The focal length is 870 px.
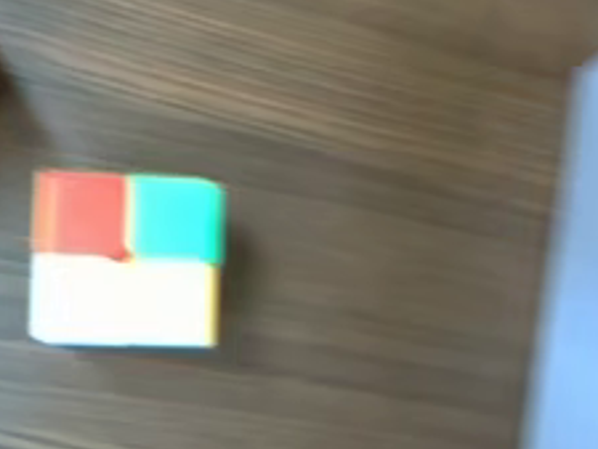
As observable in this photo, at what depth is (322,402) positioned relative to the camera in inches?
11.90

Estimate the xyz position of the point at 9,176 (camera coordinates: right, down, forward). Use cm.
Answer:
(-9.8, -1.6, 29.7)

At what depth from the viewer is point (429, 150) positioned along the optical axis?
12.70 inches

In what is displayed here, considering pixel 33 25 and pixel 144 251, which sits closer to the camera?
pixel 144 251

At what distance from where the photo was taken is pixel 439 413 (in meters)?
0.308

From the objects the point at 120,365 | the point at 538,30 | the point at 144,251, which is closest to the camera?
the point at 144,251

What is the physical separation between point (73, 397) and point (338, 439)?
0.093 metres

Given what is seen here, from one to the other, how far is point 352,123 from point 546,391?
12.2 centimetres

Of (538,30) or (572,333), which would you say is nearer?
(572,333)

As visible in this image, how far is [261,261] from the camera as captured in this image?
0.306 m

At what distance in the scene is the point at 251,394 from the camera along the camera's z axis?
29.9 cm

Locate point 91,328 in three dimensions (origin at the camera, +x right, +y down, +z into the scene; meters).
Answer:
(-0.059, 0.030, 0.247)

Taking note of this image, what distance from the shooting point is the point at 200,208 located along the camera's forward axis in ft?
0.839

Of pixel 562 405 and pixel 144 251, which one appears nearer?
pixel 144 251

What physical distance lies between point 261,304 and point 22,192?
9.0cm

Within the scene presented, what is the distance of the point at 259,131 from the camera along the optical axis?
1.028 ft

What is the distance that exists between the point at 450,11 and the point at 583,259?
10.6 cm

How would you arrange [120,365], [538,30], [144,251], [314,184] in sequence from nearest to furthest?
[144,251], [120,365], [314,184], [538,30]

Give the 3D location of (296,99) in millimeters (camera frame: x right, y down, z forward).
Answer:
(-1, -45, 317)

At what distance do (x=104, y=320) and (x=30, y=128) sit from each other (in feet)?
0.287

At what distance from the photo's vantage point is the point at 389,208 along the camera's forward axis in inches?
12.47

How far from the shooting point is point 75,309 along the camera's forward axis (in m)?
0.247

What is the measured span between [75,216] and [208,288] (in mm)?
43
